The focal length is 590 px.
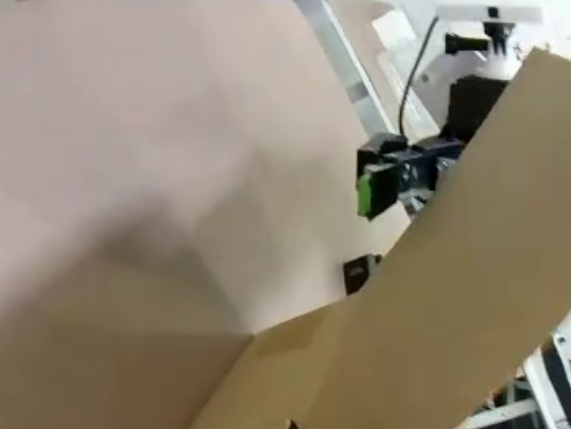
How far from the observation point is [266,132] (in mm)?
538

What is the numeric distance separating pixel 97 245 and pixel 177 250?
0.067 metres

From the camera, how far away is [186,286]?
35.9 cm

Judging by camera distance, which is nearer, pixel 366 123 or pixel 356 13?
pixel 366 123

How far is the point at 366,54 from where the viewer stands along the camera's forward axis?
1.684 metres

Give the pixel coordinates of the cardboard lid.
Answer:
(516, 260)

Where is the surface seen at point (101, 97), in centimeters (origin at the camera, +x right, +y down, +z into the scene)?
(-11.6, -7.6, 35.8)

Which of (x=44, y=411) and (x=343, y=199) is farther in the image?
(x=343, y=199)

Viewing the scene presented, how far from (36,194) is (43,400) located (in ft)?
0.342

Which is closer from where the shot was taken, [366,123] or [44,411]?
[44,411]

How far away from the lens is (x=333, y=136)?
68.6 centimetres

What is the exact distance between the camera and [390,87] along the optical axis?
1.776m

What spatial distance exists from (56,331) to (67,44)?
7.35 inches

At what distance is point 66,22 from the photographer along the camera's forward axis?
0.353 m

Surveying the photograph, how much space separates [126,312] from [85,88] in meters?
0.142

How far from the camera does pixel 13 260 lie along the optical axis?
25.7 cm

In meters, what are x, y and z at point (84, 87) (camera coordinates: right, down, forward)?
(-0.124, -0.080, 0.347)

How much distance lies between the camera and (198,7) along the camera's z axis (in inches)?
20.47
